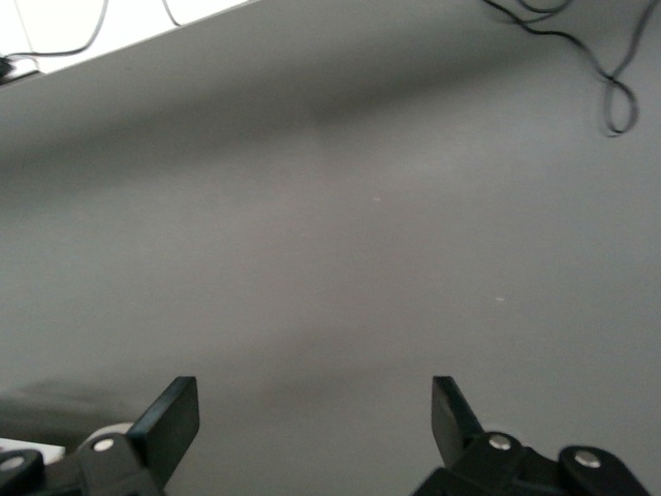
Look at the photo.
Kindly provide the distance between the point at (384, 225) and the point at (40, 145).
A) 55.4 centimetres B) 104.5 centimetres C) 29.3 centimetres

A)

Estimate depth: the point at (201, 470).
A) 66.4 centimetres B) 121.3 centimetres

A)

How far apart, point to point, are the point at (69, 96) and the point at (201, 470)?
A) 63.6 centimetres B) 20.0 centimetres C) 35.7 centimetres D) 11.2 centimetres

A)

